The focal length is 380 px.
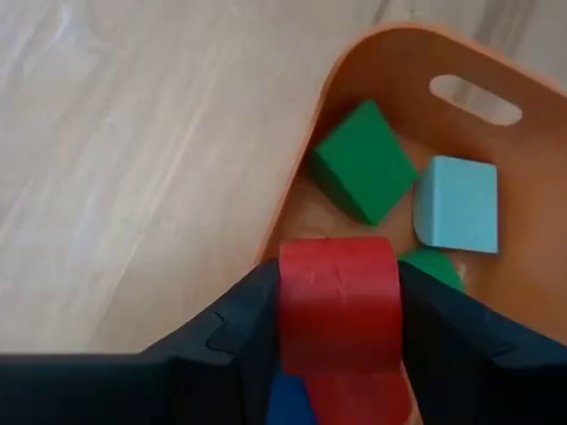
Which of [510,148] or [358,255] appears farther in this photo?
[510,148]

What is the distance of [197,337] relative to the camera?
0.064 m

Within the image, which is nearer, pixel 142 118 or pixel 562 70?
pixel 142 118

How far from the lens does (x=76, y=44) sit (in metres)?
0.155

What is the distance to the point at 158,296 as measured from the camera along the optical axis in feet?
0.483

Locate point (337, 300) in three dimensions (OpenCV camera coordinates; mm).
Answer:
(13, 22, 94)

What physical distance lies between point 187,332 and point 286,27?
147 millimetres

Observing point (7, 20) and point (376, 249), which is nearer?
point (376, 249)

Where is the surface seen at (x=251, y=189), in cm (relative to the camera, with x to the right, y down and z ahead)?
(-1.3, -0.9, 15.8)

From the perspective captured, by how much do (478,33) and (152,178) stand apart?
17.0 cm

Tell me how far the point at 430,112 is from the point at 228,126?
8.0cm

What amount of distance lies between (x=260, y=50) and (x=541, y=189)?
0.126 meters

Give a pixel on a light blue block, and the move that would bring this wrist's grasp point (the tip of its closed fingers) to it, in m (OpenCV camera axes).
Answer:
[457,203], offset (0.054, -0.024, 0.039)

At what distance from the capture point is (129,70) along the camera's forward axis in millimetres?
157

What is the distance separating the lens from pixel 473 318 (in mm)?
69

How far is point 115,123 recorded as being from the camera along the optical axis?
0.502ft

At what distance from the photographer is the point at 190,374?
0.139 ft

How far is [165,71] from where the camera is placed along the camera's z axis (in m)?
0.159

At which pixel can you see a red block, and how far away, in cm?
[339,303], 9.4 cm
